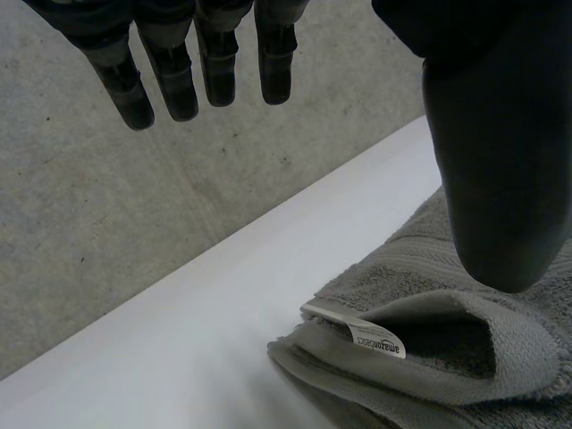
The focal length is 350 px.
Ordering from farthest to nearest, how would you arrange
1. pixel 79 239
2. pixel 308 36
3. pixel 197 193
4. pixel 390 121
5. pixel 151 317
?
1. pixel 390 121
2. pixel 308 36
3. pixel 197 193
4. pixel 79 239
5. pixel 151 317

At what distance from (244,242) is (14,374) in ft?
1.318

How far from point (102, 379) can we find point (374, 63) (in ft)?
2.767

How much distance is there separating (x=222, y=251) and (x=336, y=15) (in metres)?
0.594

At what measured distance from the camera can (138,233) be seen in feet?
2.025

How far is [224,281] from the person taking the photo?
50.3 centimetres

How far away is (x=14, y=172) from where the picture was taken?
0.529 meters

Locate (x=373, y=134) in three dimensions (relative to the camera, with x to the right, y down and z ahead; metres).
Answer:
(0.212, -0.205, 0.863)

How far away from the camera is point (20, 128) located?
0.530m

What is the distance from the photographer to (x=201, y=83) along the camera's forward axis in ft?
2.142

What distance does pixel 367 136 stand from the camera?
0.856 m

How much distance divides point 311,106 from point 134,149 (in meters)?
0.382

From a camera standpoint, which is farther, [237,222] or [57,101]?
[237,222]

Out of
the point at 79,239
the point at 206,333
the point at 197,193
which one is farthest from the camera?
the point at 197,193

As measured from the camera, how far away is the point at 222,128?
2.235 feet

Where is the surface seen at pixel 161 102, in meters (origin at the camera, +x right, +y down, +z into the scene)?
(-0.224, -0.206, 0.623)

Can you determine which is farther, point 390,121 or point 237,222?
point 390,121

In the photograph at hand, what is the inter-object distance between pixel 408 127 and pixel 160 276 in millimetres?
669

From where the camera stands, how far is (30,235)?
1.778ft

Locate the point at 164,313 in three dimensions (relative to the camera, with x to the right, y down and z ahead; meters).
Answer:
(-0.173, 0.135, 0.492)

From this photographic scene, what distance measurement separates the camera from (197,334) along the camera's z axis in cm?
40.0

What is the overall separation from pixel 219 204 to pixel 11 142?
0.338 m
